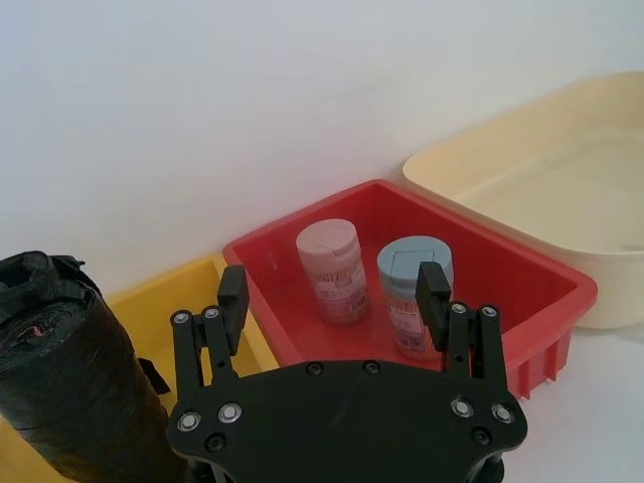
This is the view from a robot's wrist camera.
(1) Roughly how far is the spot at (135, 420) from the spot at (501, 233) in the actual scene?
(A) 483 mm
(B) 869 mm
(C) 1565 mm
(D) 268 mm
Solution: (D) 268 mm
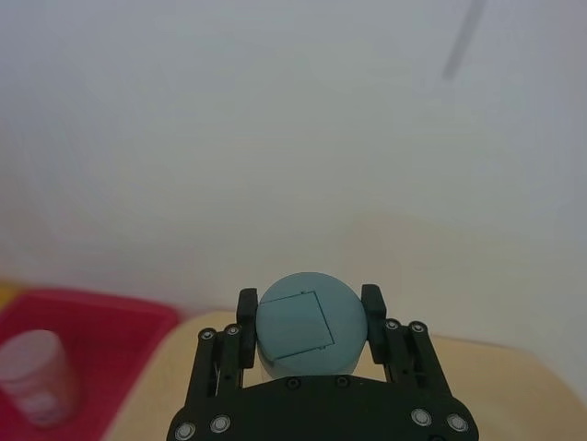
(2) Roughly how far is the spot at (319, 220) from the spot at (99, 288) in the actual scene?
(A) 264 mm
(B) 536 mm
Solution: (A) 264 mm
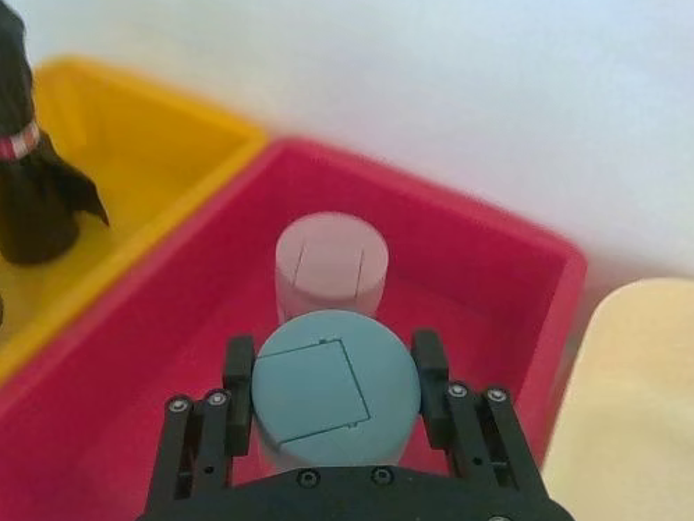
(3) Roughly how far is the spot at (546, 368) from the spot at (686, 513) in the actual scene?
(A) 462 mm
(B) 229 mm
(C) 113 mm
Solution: (C) 113 mm
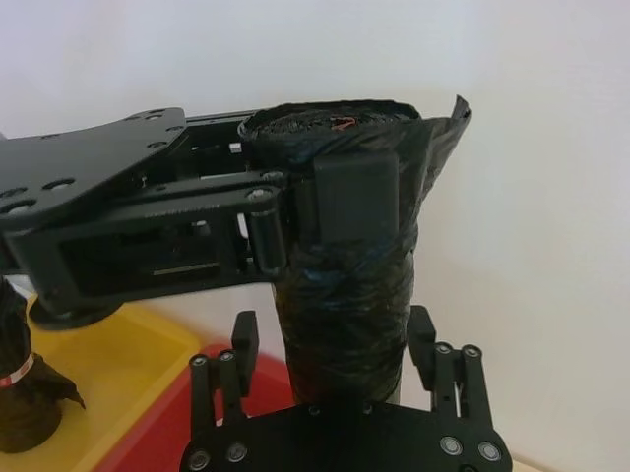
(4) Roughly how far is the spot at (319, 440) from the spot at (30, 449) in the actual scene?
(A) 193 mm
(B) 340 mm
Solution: (B) 340 mm
